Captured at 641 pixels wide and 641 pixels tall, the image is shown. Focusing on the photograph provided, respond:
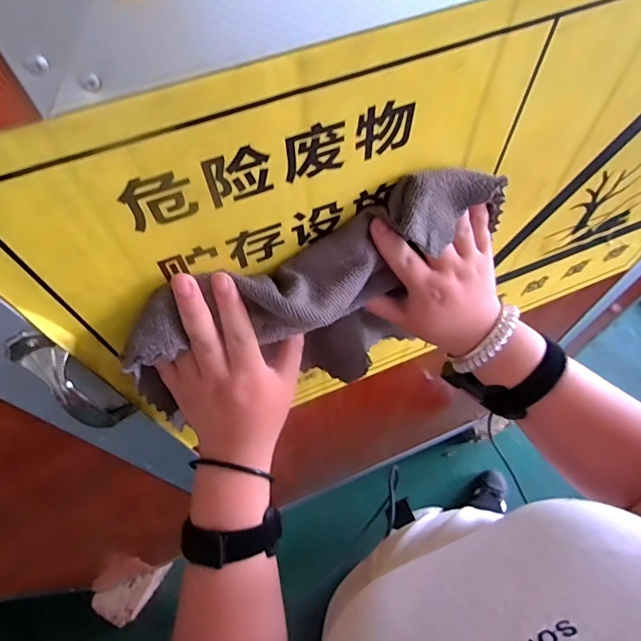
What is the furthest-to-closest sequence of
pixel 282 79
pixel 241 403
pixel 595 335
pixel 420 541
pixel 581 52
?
1. pixel 595 335
2. pixel 420 541
3. pixel 241 403
4. pixel 581 52
5. pixel 282 79

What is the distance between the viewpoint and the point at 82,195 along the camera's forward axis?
190 millimetres

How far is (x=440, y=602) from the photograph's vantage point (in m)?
0.25

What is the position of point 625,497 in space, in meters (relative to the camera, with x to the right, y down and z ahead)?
(0.232, 0.135, 0.344)

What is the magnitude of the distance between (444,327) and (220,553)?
224 mm

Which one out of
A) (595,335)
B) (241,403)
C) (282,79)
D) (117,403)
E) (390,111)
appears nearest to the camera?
(282,79)

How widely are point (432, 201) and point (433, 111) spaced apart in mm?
50

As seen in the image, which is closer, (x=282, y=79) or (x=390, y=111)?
(x=282, y=79)

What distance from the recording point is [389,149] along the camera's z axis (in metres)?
0.24

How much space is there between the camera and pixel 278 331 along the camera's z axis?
1.022ft

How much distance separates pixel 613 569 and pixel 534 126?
248mm

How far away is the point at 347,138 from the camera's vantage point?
0.724 ft

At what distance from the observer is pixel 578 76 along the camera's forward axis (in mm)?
254

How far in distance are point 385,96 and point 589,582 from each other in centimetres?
25.6

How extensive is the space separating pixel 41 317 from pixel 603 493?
0.41 meters

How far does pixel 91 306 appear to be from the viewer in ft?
0.81

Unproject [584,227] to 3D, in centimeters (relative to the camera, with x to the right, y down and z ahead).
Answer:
(25.0, -8.8, 42.7)

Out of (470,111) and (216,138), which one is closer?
(216,138)

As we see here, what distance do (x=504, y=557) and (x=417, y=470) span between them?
49.62 inches

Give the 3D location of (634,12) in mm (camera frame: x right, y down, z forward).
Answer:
(163, -160, 235)

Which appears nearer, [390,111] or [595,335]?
[390,111]

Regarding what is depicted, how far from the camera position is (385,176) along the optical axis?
0.26 metres

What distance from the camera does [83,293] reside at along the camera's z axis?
23.7cm
